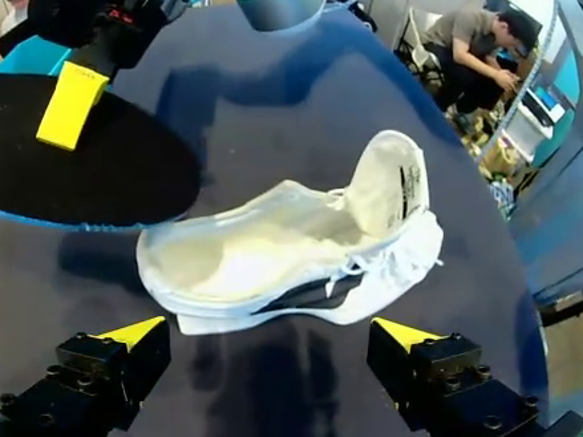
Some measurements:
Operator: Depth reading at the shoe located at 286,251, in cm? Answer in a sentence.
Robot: In this image, the depth of the shoe located at 286,251 is roughly 26.2 centimetres.
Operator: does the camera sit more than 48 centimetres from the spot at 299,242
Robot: No
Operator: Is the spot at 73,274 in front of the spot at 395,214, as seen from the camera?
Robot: No
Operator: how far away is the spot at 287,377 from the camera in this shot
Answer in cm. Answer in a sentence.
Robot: The image puts the spot at 287,377 at a depth of 23.4 centimetres.
